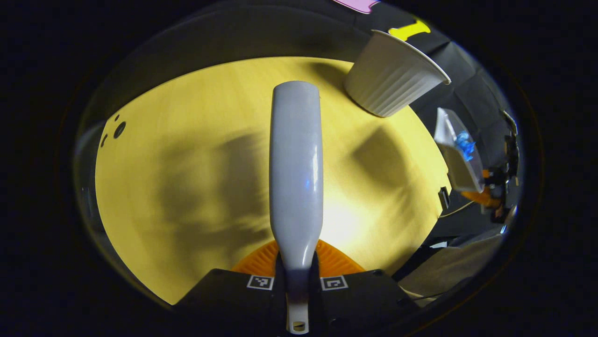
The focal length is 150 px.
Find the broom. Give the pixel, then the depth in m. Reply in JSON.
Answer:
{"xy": [295, 178], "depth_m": 0.092}

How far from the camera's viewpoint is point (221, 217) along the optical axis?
16.3 centimetres

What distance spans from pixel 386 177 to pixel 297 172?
0.229 metres

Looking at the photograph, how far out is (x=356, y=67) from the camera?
0.241m

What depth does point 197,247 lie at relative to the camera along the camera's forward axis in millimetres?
139

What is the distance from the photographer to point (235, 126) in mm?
204

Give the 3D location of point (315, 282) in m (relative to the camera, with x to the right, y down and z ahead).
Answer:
(0.010, 0.074, 0.064)

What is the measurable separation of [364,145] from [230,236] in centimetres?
27.7

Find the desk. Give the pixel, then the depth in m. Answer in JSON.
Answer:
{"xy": [186, 164], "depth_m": 0.170}

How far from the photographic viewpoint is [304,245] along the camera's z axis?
0.088 m

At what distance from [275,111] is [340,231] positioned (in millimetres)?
189

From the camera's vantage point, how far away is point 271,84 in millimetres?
253

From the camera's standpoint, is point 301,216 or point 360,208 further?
point 360,208

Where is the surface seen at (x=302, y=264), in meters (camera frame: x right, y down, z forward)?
(0.003, 0.073, 0.086)

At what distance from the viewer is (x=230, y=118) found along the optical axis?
20.6cm

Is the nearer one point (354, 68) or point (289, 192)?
point (289, 192)

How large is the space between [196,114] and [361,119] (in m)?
0.328

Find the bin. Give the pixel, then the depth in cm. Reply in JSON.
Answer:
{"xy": [393, 77], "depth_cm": 19.1}

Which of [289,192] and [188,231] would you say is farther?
[188,231]

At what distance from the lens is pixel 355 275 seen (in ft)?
0.204
